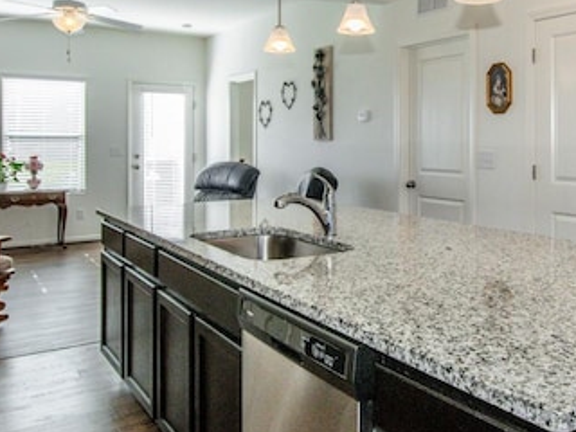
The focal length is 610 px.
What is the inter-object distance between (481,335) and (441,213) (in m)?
3.50

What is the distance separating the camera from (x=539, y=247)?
1.97 m

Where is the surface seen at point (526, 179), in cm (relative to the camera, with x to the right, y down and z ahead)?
(153, -23, 370)

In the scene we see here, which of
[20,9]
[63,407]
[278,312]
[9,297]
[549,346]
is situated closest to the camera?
[549,346]

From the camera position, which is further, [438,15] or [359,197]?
[359,197]

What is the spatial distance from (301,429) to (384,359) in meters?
0.39

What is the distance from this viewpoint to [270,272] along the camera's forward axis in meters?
1.73

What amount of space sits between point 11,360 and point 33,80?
485 centimetres

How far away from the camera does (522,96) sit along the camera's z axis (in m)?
3.68

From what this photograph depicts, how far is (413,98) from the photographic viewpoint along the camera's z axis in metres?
4.76

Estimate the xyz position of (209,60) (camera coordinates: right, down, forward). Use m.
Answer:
(-1.03, -2.14, 8.49)

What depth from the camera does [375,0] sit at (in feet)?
15.7

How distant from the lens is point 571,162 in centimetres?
340

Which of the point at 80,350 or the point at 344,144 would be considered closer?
the point at 80,350

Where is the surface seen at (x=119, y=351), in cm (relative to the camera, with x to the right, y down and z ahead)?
(-79, 65, 325)

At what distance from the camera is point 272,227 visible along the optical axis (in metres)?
2.66

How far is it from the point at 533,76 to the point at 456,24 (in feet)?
2.69

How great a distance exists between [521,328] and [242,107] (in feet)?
23.4

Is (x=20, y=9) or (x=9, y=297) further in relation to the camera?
(x=20, y=9)

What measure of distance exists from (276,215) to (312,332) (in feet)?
5.54

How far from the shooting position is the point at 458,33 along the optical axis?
4.15 metres

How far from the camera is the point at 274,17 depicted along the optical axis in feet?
22.2

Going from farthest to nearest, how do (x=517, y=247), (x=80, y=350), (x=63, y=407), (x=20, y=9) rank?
(x=20, y=9) → (x=80, y=350) → (x=63, y=407) → (x=517, y=247)
